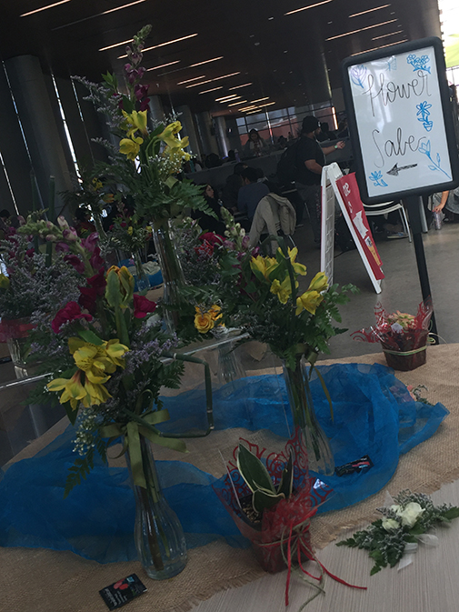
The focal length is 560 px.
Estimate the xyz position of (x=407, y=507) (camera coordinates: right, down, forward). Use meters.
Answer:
(0.33, 0.37, 1.04)

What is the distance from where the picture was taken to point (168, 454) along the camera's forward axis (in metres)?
1.30

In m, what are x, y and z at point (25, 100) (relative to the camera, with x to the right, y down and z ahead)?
(-2.06, -2.08, 5.71)

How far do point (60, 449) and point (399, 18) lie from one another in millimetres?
4628

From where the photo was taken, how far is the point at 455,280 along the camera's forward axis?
180 inches

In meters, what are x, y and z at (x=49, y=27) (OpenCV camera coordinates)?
(-1.56, -2.40, 4.88)

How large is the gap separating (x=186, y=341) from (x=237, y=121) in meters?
4.03

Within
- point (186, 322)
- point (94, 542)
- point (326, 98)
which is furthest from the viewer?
point (326, 98)

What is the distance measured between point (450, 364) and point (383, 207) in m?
4.85

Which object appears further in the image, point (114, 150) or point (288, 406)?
point (114, 150)

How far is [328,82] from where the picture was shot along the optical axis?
4.84 metres

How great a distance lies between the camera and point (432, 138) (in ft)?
7.35

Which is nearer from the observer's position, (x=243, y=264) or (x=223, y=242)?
(x=243, y=264)

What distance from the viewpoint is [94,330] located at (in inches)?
37.8

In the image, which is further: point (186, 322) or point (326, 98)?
point (326, 98)

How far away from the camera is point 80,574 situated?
112 centimetres

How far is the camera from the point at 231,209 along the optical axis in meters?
5.17

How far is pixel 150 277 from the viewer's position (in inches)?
127

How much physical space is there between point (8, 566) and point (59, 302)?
0.59 m

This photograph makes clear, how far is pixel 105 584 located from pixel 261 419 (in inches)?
19.1

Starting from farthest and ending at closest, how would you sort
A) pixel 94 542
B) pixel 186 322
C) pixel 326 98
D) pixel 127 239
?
pixel 326 98 > pixel 127 239 > pixel 186 322 > pixel 94 542

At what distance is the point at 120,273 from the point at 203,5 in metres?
4.43

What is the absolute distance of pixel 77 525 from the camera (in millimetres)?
1204
